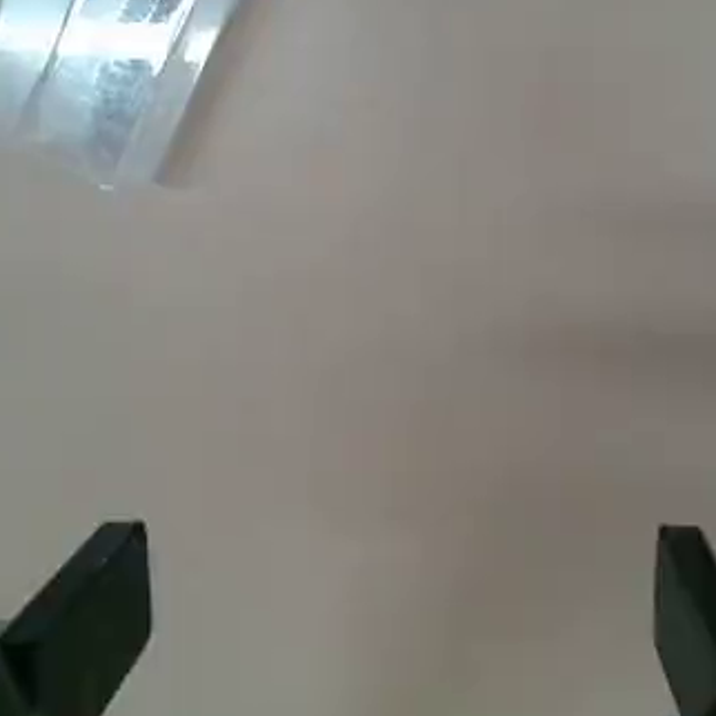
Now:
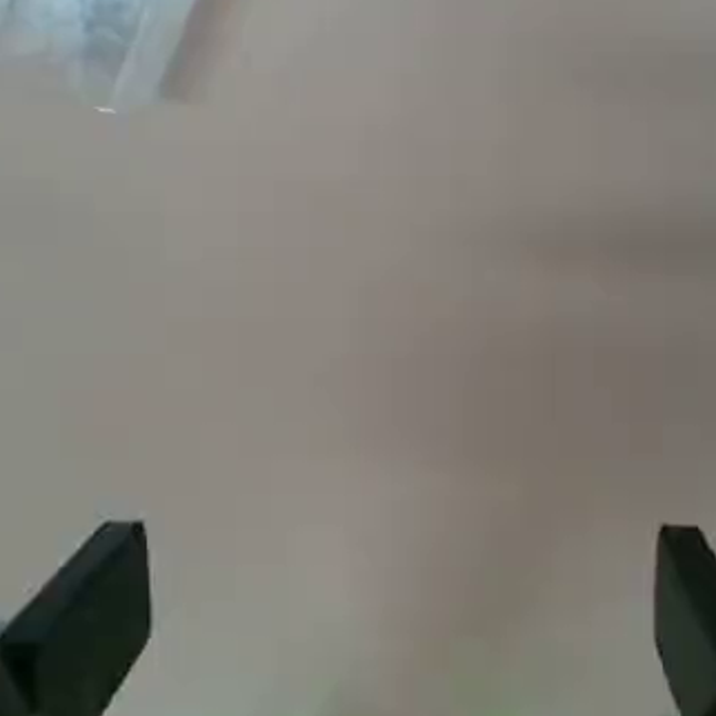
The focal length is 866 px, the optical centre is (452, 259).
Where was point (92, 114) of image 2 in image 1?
[95, 200]
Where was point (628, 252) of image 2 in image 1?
[568, 324]
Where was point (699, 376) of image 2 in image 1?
[637, 440]
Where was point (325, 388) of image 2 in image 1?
[295, 450]
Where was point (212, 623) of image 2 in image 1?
[181, 686]
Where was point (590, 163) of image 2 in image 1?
[532, 244]
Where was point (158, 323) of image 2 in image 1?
[145, 389]
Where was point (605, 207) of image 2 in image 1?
[547, 283]
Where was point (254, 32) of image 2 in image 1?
[239, 130]
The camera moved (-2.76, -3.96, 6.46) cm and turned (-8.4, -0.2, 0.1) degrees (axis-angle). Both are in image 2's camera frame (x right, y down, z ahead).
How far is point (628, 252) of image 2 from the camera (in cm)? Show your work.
Match in image 1: (568, 324)
Lens distortion: small
Corrected for the turn = (568, 324) rotated by (8.4, 0.2, -0.1) degrees = (571, 197)
Disparity in x = 571 - 628 = -57 px
Pixels from centre = 571 - 452 = 119 px
Depth = (focal length * move right - pixels from centre * move ahead) / disparity = (866 * (-2.76) - 119 * 6.46) / (-57) = (-2390.16 - 768.74) / (-57) = -3158.9 / (-57) = 55.4 cm
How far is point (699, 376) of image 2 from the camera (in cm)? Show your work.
Match in image 1: (637, 440)
Lens distortion: small
Corrected for the turn = (637, 440) rotated by (8.4, 0.2, -0.1) degrees = (637, 310)
Disparity in y = 310 - 376 = -66 px
Pixels from centre = 310 - 259 = 51 px
Depth = (focal length * move down - pixels from centre * move ahead) / disparity = (866 * (-3.96) - 51 * 6.46) / (-66) = (-3429.36 - 329.46) / (-66) = -3758.82 / (-66) = 57.0 cm
